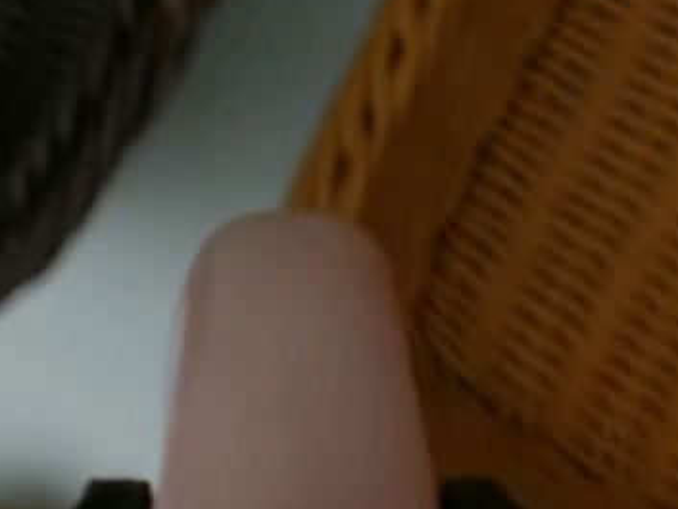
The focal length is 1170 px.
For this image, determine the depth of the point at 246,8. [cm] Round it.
31
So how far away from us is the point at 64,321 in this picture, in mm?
312
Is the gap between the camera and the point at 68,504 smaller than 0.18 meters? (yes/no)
no
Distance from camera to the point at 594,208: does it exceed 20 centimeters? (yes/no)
yes
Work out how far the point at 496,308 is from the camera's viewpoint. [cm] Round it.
31
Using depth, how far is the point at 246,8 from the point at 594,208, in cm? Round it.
11
